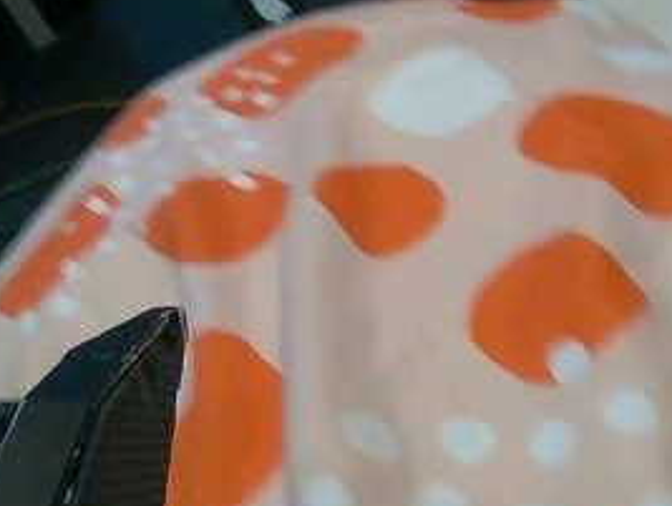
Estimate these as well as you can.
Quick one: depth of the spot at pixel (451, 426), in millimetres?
224 millimetres.

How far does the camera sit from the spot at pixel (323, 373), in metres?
0.243 metres.

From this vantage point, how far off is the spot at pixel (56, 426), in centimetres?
8.6 centimetres.

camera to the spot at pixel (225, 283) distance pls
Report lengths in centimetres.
30.4 centimetres.

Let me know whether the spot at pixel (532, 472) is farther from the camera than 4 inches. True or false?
True.

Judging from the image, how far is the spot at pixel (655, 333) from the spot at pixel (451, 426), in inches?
1.9 inches.

